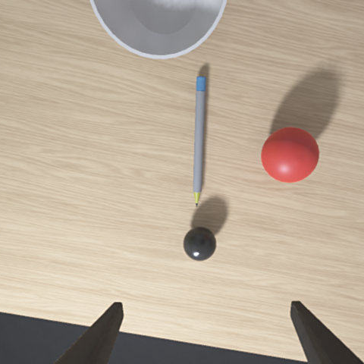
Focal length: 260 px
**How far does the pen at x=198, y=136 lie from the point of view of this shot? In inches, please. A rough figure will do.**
Around 11 inches.

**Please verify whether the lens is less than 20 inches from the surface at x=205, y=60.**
Yes.

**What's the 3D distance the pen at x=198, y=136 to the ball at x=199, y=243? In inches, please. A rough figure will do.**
Around 5 inches.

